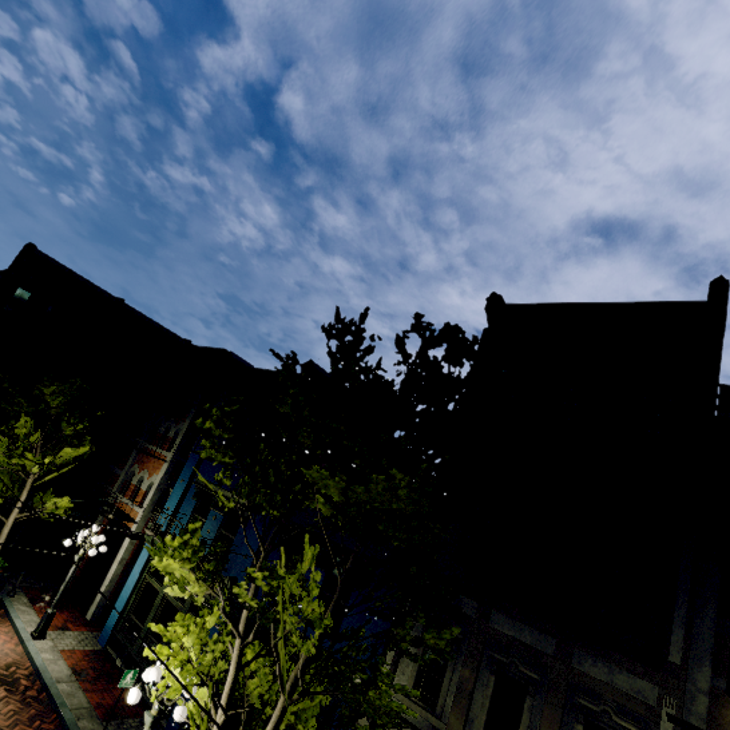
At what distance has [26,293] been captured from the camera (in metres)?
22.0

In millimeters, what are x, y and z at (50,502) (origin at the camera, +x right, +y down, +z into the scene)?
(-12318, 5348, 16158)

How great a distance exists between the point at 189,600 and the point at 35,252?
19.6 meters

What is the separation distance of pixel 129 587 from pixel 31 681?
149 inches

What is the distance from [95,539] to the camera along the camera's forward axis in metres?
14.2

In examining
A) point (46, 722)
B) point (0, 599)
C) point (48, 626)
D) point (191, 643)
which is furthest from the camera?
point (0, 599)

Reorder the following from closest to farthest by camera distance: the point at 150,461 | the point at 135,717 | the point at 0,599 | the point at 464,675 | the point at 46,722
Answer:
the point at 464,675 → the point at 46,722 → the point at 135,717 → the point at 0,599 → the point at 150,461

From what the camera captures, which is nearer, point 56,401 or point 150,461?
point 56,401

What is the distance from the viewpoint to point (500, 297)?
41.7 ft

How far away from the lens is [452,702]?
29.0 feet

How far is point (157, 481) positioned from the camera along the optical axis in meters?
17.8

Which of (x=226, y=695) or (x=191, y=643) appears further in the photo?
(x=226, y=695)

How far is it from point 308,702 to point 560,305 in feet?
35.1

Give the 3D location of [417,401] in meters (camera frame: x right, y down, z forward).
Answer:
(0.97, 0.69, 8.03)

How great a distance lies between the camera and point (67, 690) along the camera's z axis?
11.6 meters

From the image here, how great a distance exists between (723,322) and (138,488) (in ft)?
69.9

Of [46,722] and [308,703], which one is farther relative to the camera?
[46,722]

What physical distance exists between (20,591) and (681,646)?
68.7 ft

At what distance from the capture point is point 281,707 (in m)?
7.32

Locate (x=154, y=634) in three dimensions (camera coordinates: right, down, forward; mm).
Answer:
(-7053, 8991, 13936)

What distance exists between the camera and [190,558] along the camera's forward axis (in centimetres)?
722

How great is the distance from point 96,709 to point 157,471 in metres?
8.72

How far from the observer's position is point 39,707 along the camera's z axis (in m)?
10.8
